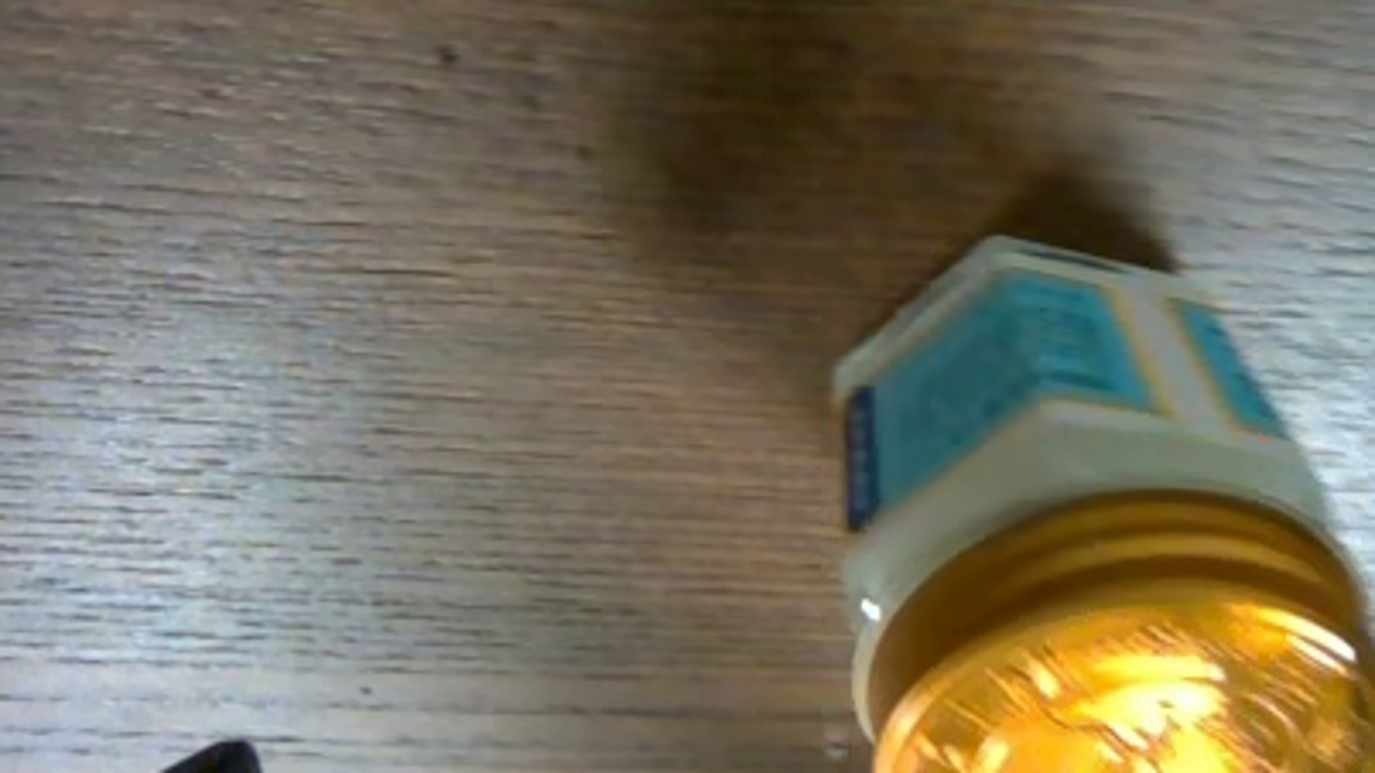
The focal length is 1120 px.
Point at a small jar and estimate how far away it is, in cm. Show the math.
Position in the image: (1130, 699)
Opposite edges: (860, 629), (1330, 522)
Apparent size = √((1330 − 860)² + (629 − 522)²) = 482 px
Real size ≈ 3.6 cm
Distance from the camera = focal length × real size ÷ apparent size = 1120 × 3.6 ÷ 482 = 8.4 cm
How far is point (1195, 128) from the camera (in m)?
0.11
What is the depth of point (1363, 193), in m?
0.11
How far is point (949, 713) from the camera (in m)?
0.08
